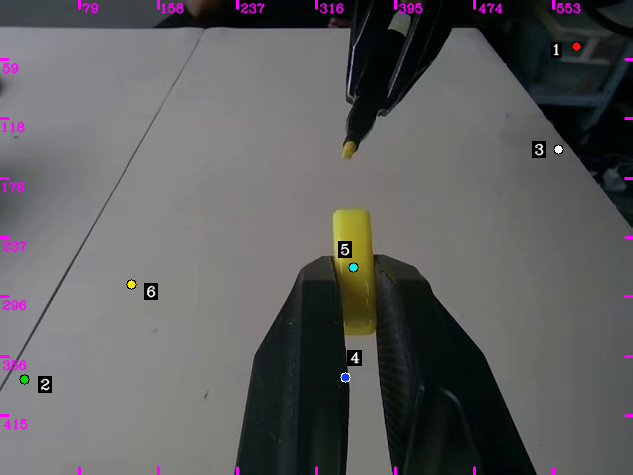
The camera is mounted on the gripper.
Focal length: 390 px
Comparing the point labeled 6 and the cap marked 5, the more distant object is the point labeled 6.
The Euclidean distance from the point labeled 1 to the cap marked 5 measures 1190mm.
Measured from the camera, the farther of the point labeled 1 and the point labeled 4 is the point labeled 1.
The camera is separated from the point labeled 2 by 203mm.
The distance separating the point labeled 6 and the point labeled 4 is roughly 218mm.
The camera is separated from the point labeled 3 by 323mm.
